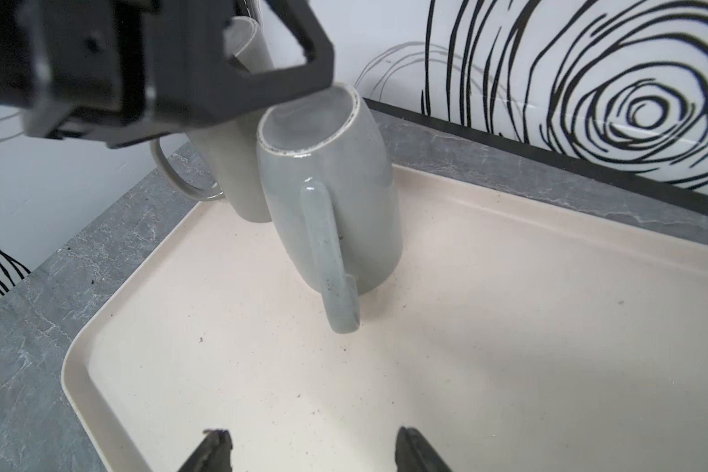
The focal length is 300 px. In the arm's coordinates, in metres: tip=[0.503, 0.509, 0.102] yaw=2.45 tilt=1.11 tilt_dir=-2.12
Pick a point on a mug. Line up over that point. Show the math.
Mug: at (326, 188)
Spot straight below the gripper: (352, 466)
Offset right in the picture ≈ 0.011 m, ignoring height (the point only appears left of the landing spot because of the viewpoint)
Offset up in the picture ≈ 0.098 m
Picture right, in the arm's axes = (cos(yaw), sin(yaw)) = (cos(2.45), sin(2.45)) = (-0.770, 0.638)
Picture up, in the arm's axes = (-sin(yaw), cos(yaw)) = (-0.638, -0.770)
Move = offset right × picture right + offset up × picture up = 0.011 × (-0.770, 0.638) + 0.098 × (-0.638, -0.770) = (-0.071, -0.068) m
Goal = tip + move = (0.503, 0.509) + (-0.071, -0.068) = (0.432, 0.441) m
Distance to move = √((-0.071)² + (-0.068)²) = 0.098 m
Lined up already (within 0.02 m)? 0.098 ≥ 0.02, so no
